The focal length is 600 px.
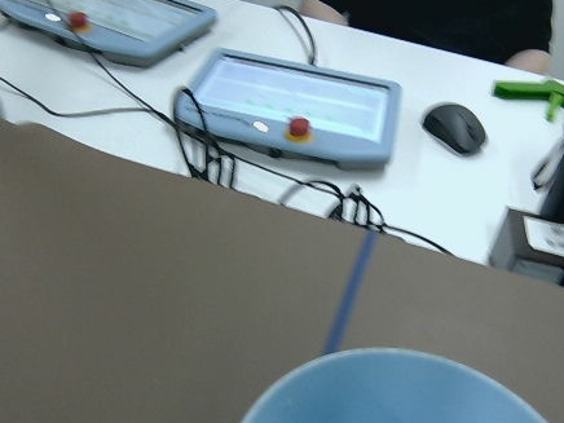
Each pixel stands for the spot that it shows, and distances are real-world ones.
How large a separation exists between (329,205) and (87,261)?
0.329 m

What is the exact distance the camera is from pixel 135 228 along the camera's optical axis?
53.3cm

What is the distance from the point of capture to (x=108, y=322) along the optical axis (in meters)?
0.449

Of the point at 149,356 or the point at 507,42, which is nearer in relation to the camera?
the point at 149,356

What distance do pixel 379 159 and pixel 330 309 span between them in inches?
13.69

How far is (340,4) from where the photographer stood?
4.206 feet

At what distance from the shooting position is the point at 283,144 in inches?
31.01

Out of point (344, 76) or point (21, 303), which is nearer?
point (21, 303)

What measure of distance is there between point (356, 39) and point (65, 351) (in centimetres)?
88.0

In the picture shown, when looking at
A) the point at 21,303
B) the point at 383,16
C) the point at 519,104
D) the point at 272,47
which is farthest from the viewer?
the point at 383,16

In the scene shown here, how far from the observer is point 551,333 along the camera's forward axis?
471mm

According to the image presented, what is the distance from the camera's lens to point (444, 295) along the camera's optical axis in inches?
19.55

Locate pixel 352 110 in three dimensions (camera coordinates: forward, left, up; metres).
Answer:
(0.873, -0.103, 0.148)

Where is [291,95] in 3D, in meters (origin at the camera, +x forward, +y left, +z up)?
(0.894, -0.015, 0.173)

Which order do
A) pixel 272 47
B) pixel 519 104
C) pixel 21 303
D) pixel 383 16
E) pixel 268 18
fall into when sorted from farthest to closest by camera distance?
1. pixel 383 16
2. pixel 268 18
3. pixel 272 47
4. pixel 519 104
5. pixel 21 303

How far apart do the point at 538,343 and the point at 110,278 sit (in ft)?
1.134

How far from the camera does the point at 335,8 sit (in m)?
1.293

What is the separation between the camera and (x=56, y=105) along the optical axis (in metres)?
0.846

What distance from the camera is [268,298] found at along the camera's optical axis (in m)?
0.479

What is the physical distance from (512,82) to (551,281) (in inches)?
21.36

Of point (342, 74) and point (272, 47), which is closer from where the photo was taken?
point (342, 74)

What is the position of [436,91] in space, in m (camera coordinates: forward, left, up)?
(1.006, -0.263, 0.205)

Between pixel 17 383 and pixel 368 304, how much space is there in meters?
0.258
